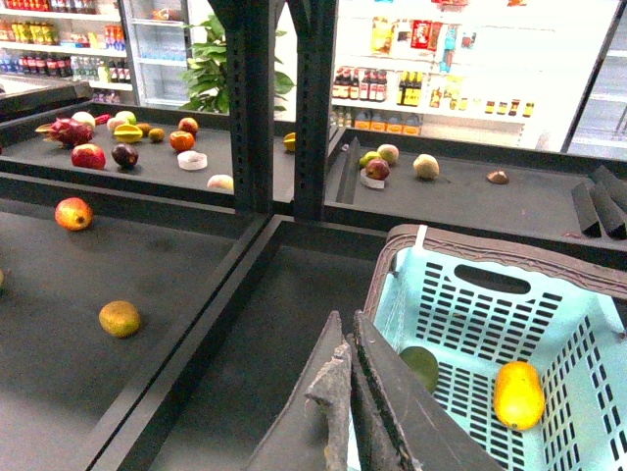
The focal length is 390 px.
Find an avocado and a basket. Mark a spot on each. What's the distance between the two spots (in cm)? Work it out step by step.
Avocado: at (421, 366), depth: about 56.2 cm
Basket: at (460, 314), depth: about 61.0 cm
Offset across the image: about 10.0 cm
Depth offset = 61.0 - 56.2 = 4.8 cm
Straight-line distance = sqrt(offset across the image^2 + depth offset^2) = sqrt(10.0^2 + 4.8^2) = 11.1 cm
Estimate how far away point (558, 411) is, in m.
0.51
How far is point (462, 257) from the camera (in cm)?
39.5
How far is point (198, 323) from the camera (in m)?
0.62
